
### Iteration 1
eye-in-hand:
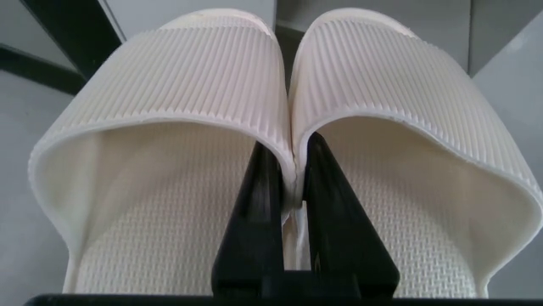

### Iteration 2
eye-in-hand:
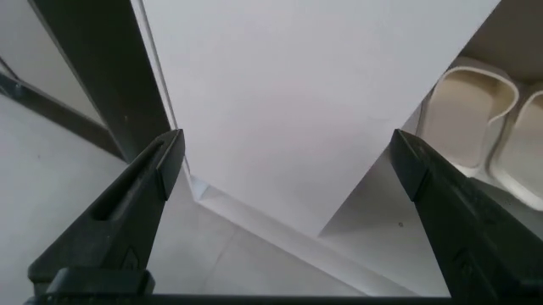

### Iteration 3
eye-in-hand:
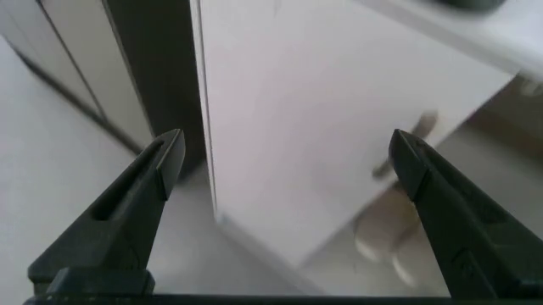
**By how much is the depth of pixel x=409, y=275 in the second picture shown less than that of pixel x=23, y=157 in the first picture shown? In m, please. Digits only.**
0.228

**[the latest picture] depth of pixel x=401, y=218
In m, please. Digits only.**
0.528

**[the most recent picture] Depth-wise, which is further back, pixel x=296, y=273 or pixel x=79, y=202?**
pixel x=79, y=202

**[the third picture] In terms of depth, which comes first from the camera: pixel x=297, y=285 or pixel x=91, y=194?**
pixel x=297, y=285

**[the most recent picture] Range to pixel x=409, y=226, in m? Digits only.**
0.518

